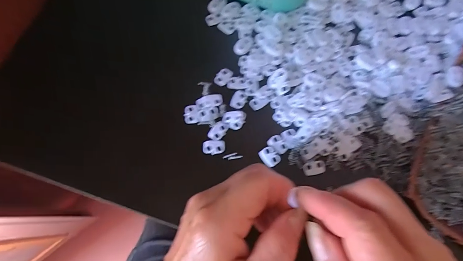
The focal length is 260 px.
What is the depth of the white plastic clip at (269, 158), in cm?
25.1
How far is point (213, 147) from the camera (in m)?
0.251
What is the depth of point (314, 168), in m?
0.246
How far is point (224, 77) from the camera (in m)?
0.275
